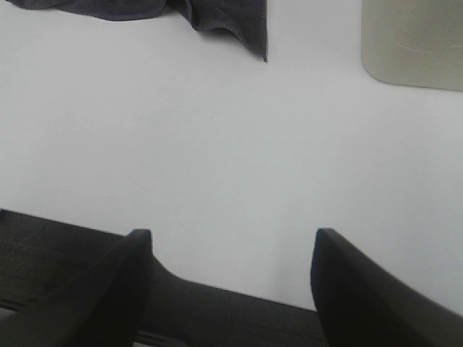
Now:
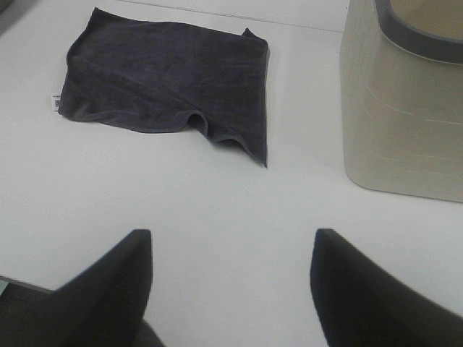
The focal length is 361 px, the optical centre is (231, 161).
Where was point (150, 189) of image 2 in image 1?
[130, 97]
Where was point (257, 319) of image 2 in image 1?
[257, 239]
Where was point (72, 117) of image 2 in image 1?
[23, 4]
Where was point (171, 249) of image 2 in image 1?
[162, 169]
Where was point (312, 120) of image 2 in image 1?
out of view
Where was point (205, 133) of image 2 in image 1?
[189, 19]
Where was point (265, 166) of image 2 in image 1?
[265, 61]
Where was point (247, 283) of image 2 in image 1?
[246, 203]
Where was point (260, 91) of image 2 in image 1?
out of view
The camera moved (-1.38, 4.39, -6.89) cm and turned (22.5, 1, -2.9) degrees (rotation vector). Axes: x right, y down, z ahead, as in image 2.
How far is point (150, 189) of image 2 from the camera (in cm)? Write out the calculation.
Match in image 1: (130, 97)
Lens distortion: small
Without the rotation = (130, 97) rotated by (-22.5, -1, 2.9) degrees = (122, 235)
Disparity in y = 235 − 189 = 46 px
Pixels from centre = 235 − 161 = 74 px
Depth = (focal length × move down − pixels from centre × move ahead) ÷ disparity = (361 × 4.39 − 74 × (-6.89)) ÷ 46 = (1584.79 − (-509.86)) ÷ 46 = 2094.65 ÷ 46 = 45.5 cm
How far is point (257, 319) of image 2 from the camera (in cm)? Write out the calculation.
Match in image 1: (257, 239)
Lens distortion: small
Without the rotation = (257, 239) rotated by (-22.5, -1, 2.9) degrees = (246, 412)
Disparity in y = 412 − 319 = 93 px
Pixels from centre = 412 − 161 = 251 px
Depth = (focal length × move down − pixels from centre × move ahead) ÷ disparity = (361 × 4.39 − 251 × (-6.89)) ÷ 93 = (1584.79 − (-1729.39)) ÷ 93 = 3314.18 ÷ 93 = 35.6 cm
